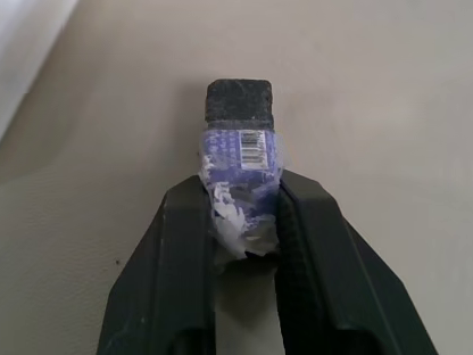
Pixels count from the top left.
The range from the camera to the small eraser near [239, 149] is 4 in.
